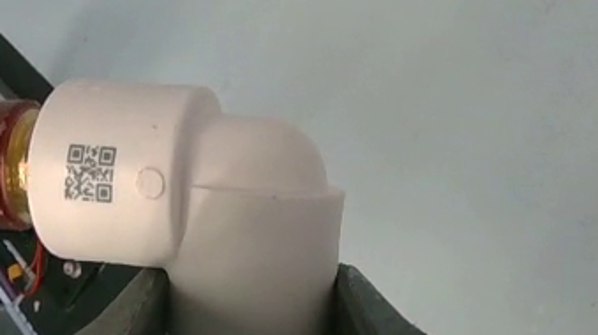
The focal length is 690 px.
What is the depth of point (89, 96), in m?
0.134
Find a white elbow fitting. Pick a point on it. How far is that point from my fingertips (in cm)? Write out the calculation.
Where the fingertips would meet: pixel (252, 272), depth ≈ 14.9 cm
White elbow fitting: pixel (147, 177), depth ≈ 12.5 cm
Ahead = object depth - fingertip depth = 12.5 - 14.9 = -2.4 cm
Right of the fingertips ≈ -1.9 cm
Down from the fingertips ≈ -2.0 cm
Total distance = √(ahead² + right² + down²) = √((-2.4)² + (-1.9)² + (-2.0)²) = 3.7 cm
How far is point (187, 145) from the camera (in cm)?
12.9
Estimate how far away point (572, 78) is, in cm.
37.2
